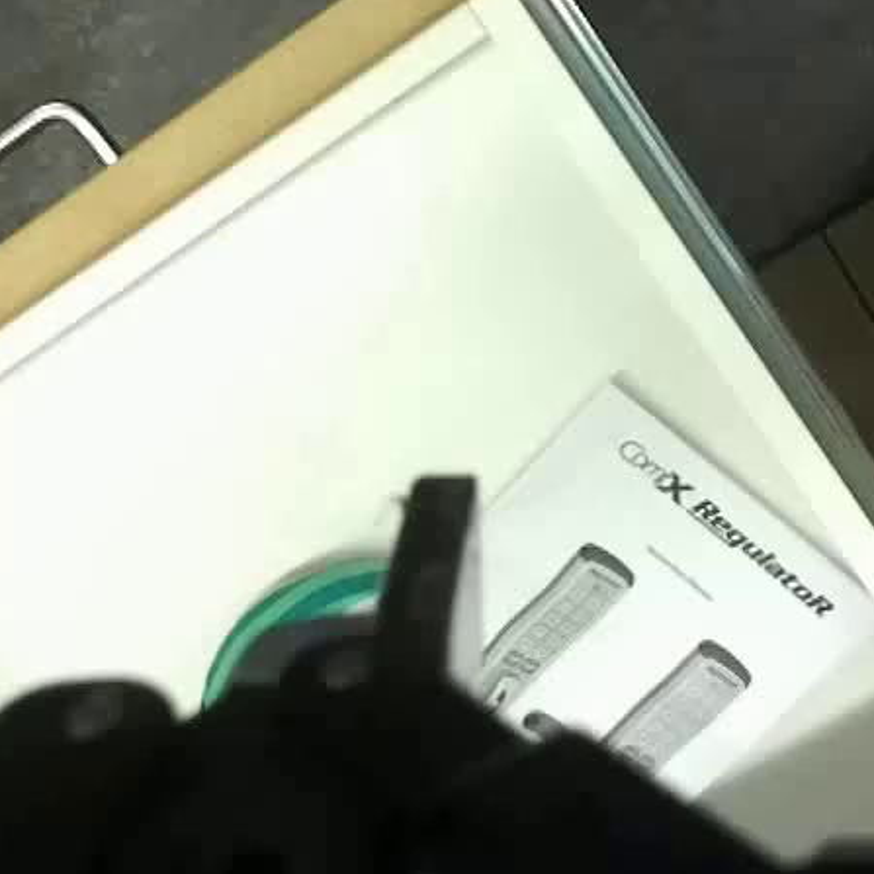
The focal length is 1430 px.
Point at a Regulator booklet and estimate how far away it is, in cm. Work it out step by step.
Pixel: (677, 614)
Endpoints: (497, 500), (773, 725)
Apparent size = √((773 − 497)² + (725 − 500)²) = 356 px
Actual size ≈ 14.8 cm
Depth = focal length × actual size ÷ apparent size = 1430 × 14.8 ÷ 356 = 59.4 cm
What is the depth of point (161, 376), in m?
0.551
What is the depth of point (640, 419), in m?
0.545
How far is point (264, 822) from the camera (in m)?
0.113
